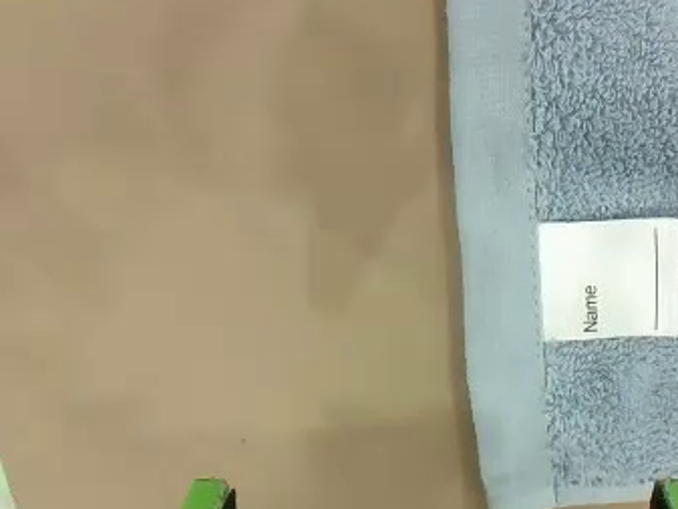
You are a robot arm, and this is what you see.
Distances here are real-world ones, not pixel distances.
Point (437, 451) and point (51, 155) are 0.127m apart.
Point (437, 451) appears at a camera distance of 0.189m.
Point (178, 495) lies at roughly 0.204m from the camera.
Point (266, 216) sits 0.175m from the camera.
